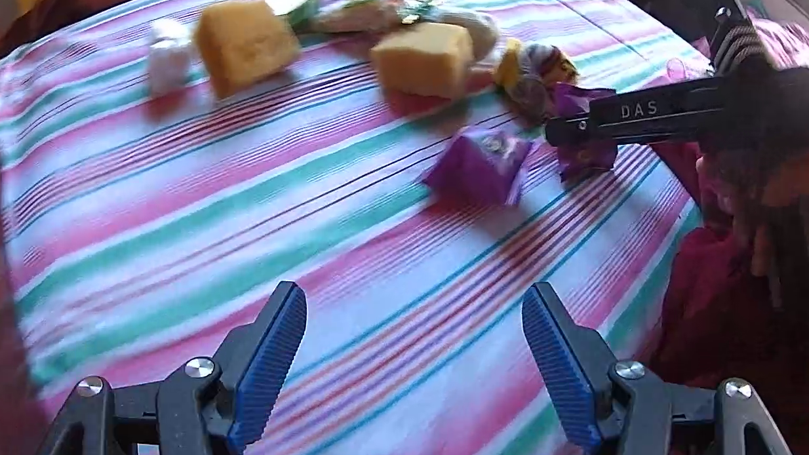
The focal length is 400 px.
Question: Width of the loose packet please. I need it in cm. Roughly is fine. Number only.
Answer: 4

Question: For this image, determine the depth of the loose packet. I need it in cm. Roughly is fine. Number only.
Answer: 21

